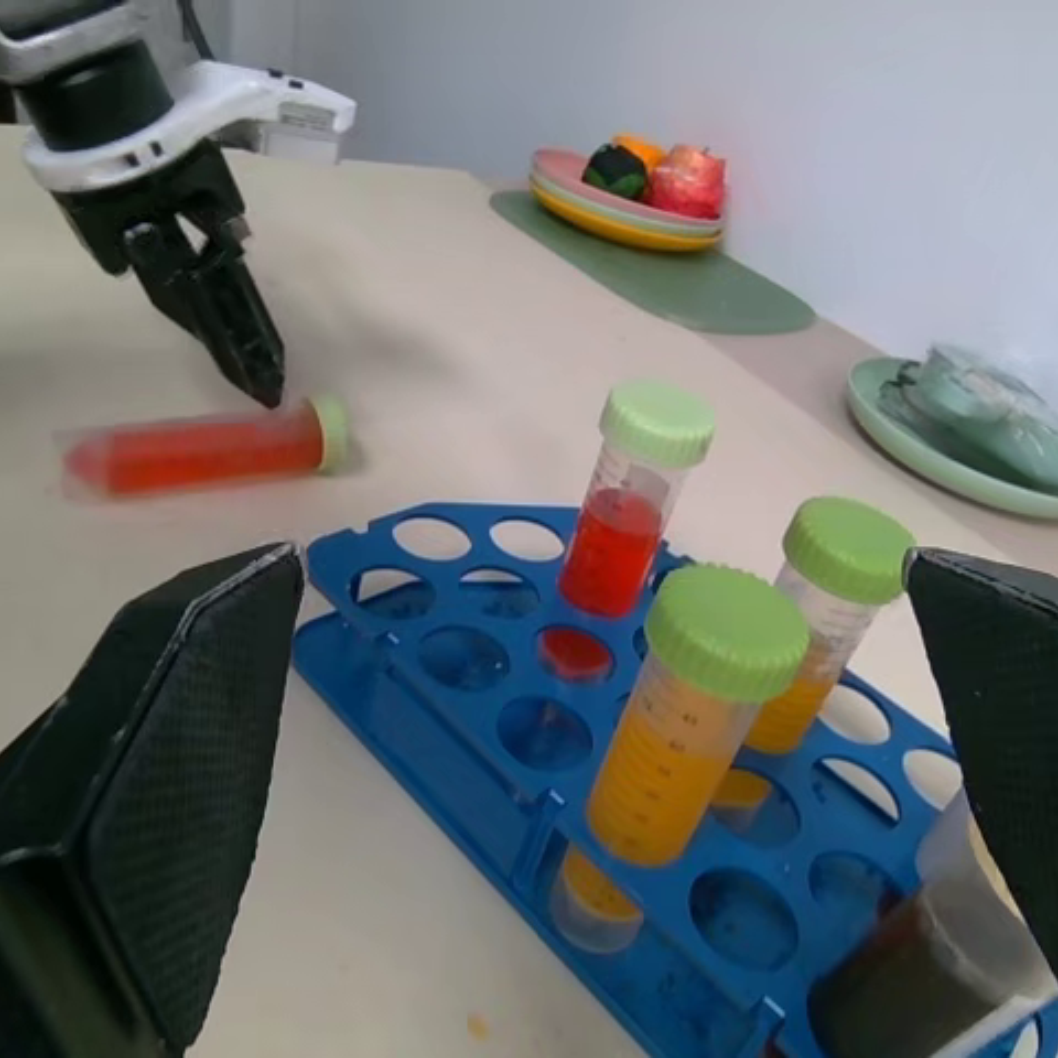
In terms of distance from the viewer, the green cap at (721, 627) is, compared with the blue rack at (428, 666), closer.
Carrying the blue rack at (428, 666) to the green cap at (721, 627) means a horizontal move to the right in the frame.
